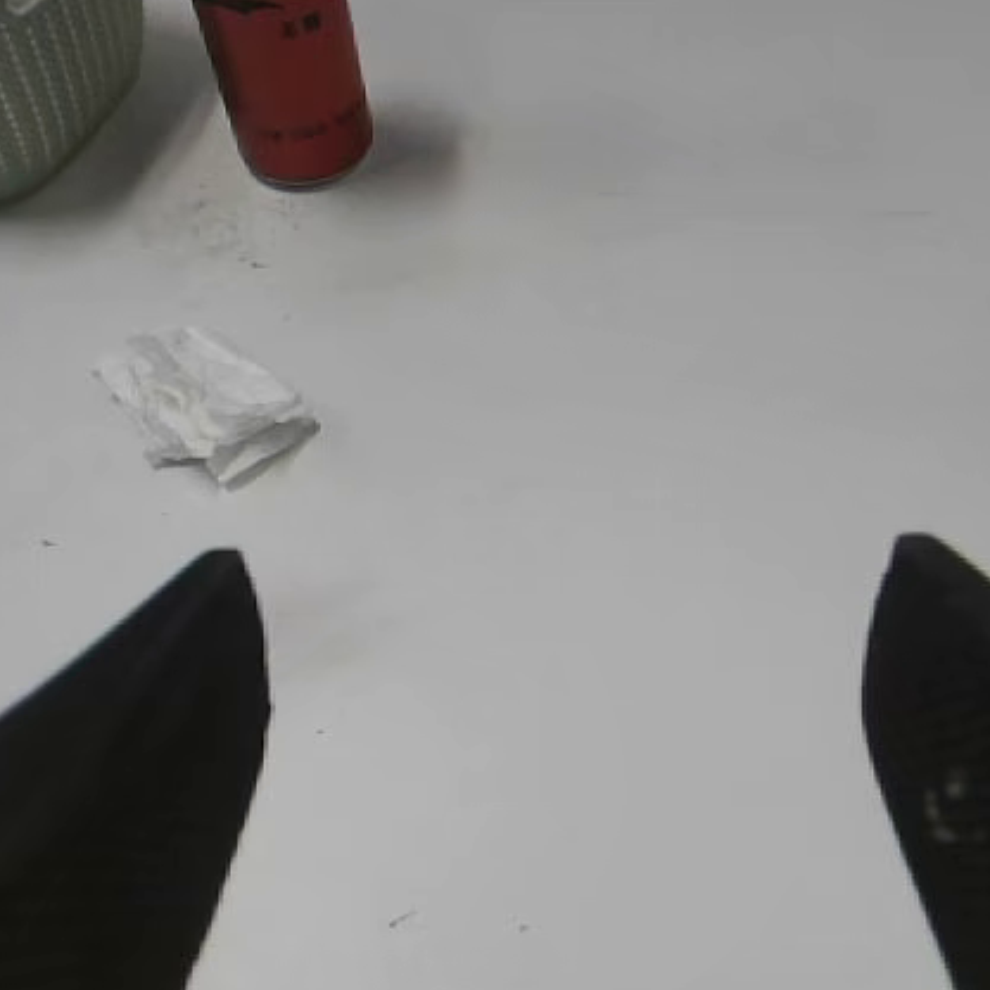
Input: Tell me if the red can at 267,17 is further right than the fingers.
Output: No
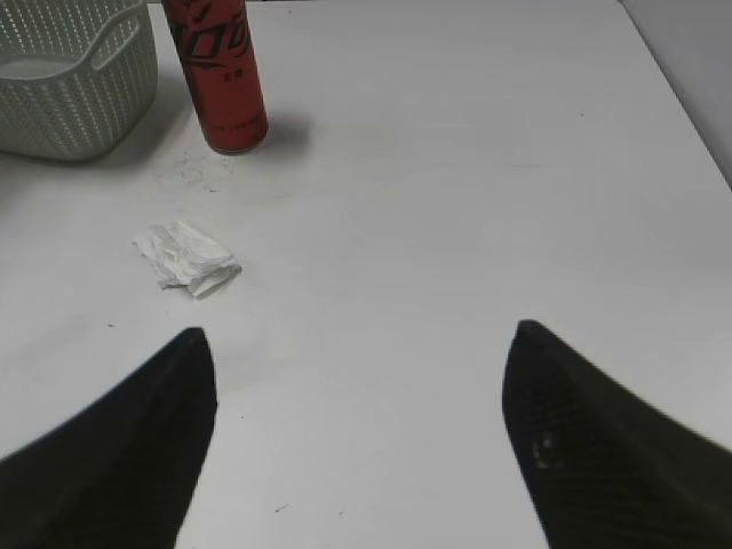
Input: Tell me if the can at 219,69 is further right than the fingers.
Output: No
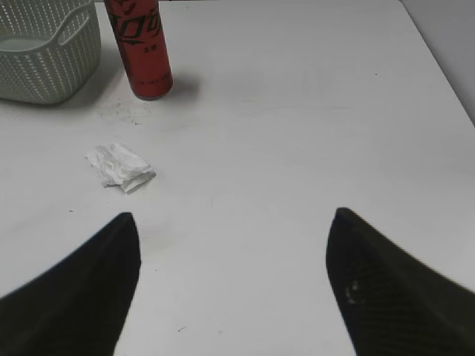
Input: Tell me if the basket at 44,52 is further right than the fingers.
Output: No
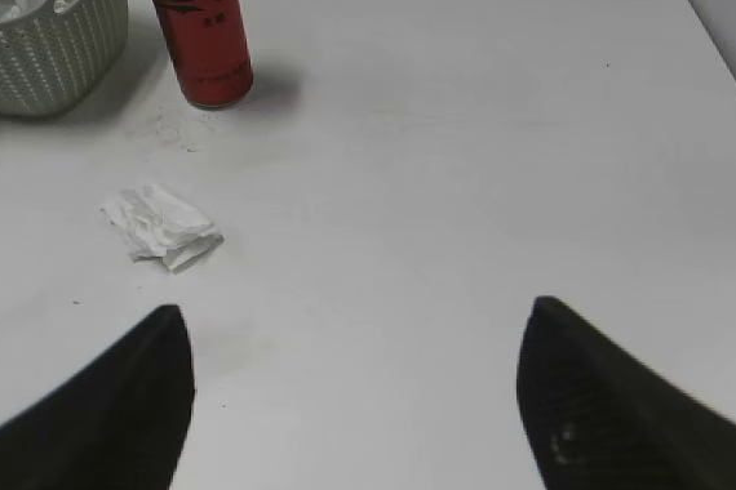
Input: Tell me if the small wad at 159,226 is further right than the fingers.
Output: No
